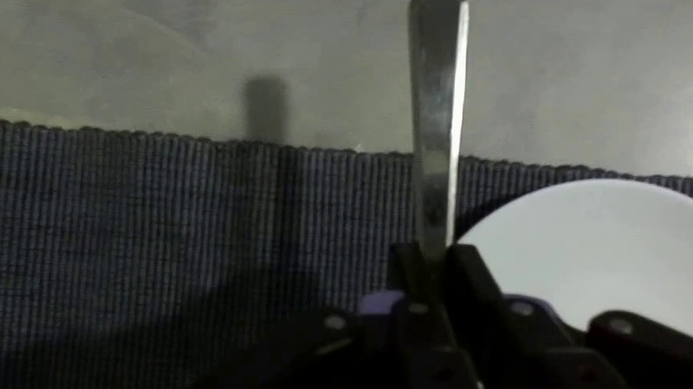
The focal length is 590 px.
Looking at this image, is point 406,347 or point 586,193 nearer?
point 406,347

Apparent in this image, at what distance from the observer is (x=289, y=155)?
0.214 metres

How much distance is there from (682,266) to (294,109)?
5.85 inches

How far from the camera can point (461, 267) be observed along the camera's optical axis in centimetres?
15.5

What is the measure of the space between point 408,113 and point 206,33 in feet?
0.270

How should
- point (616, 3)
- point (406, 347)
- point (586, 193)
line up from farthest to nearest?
point (616, 3) > point (586, 193) > point (406, 347)

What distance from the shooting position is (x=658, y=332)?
0.393 feet

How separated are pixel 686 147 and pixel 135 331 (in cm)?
21.4

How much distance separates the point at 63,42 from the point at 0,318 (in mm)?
105

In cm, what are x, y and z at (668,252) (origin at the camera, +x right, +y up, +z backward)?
(11.2, -2.0, -20.7)

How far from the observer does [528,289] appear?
0.208 metres

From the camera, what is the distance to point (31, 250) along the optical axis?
213mm

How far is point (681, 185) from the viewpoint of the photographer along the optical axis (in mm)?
220

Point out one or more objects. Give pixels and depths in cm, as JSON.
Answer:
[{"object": "table", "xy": [157, 14], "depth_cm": 22.6}, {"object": "handle", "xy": [439, 47], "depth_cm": 16.4}, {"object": "fork", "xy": [436, 111], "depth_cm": 16.5}, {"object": "placemat", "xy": [60, 216], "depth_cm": 21.6}]

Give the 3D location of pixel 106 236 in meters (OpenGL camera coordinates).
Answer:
(-0.088, -0.015, -0.215)

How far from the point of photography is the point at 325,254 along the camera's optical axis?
214 millimetres

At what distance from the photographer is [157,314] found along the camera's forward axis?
0.212m
